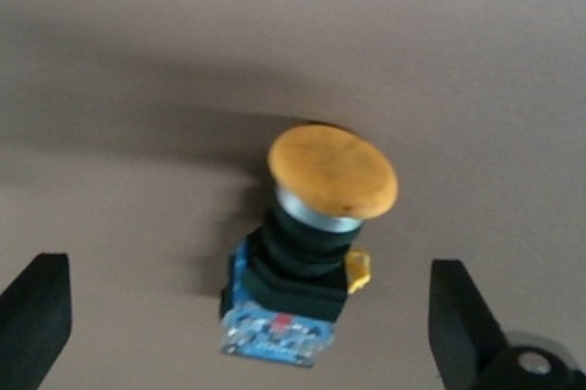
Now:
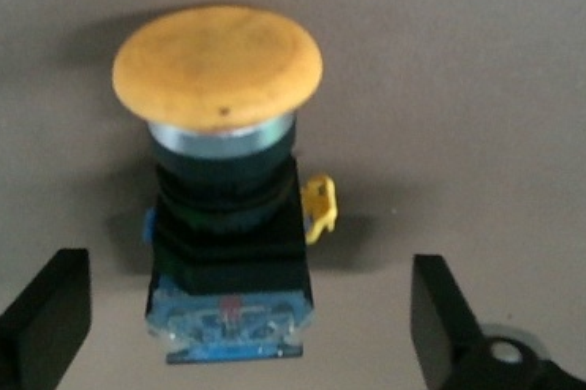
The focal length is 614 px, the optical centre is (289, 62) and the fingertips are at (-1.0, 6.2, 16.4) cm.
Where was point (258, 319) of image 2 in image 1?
[296, 335]
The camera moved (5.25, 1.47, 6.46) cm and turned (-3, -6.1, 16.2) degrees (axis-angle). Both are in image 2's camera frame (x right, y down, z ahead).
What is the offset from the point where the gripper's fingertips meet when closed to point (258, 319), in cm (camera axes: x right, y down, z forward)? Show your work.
In image 1: (296, 335)
Lens distortion: small
With the camera's turn undone = (296, 335) rotated by (3, 6.1, -16.2) degrees = (431, 279)
Shift in x = 431 - 258 = 173 px
Pixels from centre = 431 - 289 = 142 px
Depth = (focal length * move right - pixels from centre * move ahead) / shift = (614 * 5.25 - 142 * 6.46) / 173 = (3223.5 - 917.32) / 173 = 2306.18 / 173 = 13.3 cm
Right of the camera = (x - centre x) * depth / focal length = (258 - 289) * 13.3 / 614 = -0.7 cm
Down from the camera = (y - centre y) * depth / focal length = (319 - 62) * 13.3 / 614 = 5.6 cm
From the fingertips = (right, down, depth) - fingertips = (-0.7, 5.6, 13.3) - (-1.0, 6.2, 16.4) = (0.3, -0.6, -3.1) cm
Between the fingers? maybe
